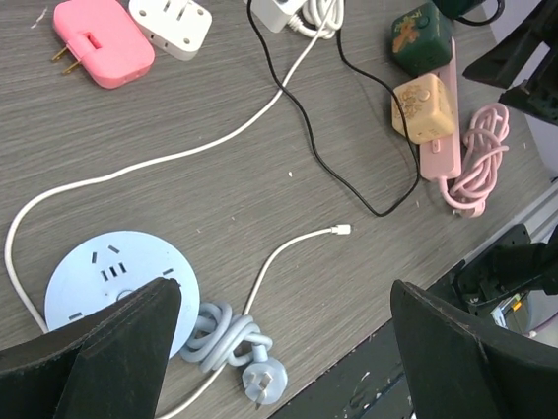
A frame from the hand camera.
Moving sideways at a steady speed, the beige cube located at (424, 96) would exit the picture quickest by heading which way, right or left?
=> right
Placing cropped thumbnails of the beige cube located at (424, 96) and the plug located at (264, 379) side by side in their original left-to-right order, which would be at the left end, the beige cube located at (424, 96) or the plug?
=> the plug
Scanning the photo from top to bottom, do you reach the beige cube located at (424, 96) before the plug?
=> yes
